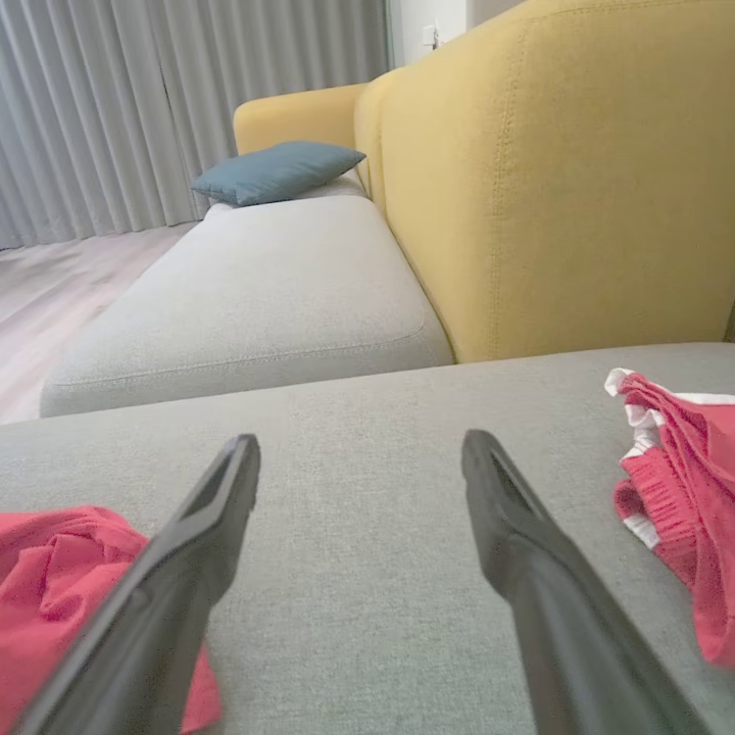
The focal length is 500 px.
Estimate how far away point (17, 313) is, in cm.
214.4
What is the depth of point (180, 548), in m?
0.08
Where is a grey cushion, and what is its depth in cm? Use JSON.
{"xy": [359, 629], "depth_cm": 23.6}
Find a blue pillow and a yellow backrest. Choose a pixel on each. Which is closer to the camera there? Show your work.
Blue pillow: pixel (268, 175), depth ~ 159.3 cm
Yellow backrest: pixel (569, 141), depth ~ 47.2 cm
Comparison: 47.2 < 159.3
Closer to the camera: yellow backrest
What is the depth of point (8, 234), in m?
3.58
